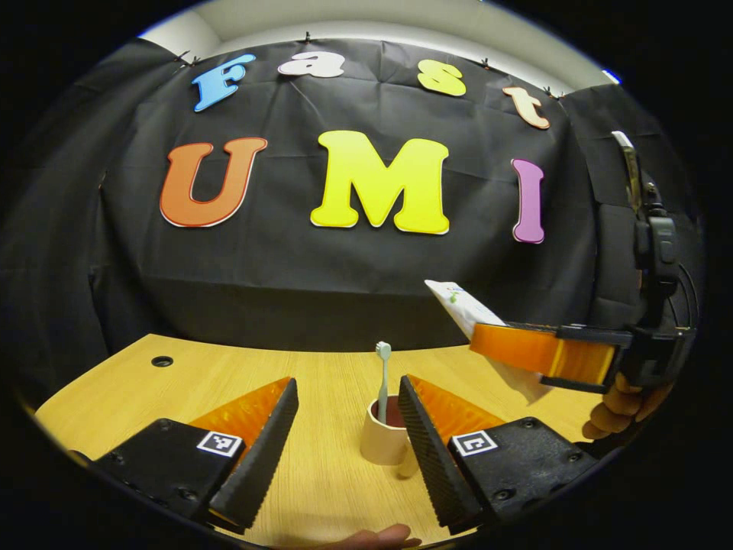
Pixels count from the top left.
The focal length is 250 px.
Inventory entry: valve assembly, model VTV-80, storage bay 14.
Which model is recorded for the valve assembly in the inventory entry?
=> VTV-80
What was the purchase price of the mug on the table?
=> The price of the mug cannot be determined from the photo.
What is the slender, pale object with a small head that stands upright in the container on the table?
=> A toothbrush
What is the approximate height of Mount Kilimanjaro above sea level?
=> Approximately 5,895 metres
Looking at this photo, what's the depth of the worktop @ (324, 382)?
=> The camera is 38.6cm from the worktop @ (324, 382).
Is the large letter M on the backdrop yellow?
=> Yes, the large letter M is yellow.
